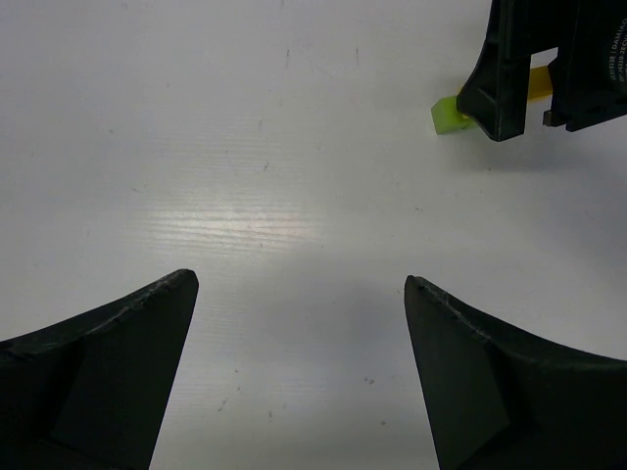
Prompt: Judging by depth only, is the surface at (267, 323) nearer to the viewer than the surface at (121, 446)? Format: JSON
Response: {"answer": false}

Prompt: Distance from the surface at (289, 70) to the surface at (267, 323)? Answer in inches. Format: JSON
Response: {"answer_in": 9.1}

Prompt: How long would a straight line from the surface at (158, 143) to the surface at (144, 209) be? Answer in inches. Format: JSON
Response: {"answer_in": 2.4}

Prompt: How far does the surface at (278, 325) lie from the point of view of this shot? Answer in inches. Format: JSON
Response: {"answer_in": 13.5}

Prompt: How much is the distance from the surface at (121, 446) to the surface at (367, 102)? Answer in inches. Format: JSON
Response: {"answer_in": 13.0}

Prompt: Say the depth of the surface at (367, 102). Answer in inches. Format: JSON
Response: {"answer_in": 13.9}

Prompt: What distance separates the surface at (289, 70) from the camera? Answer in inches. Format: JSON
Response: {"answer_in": 13.8}

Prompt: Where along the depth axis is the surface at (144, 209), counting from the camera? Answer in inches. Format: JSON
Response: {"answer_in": 13.4}

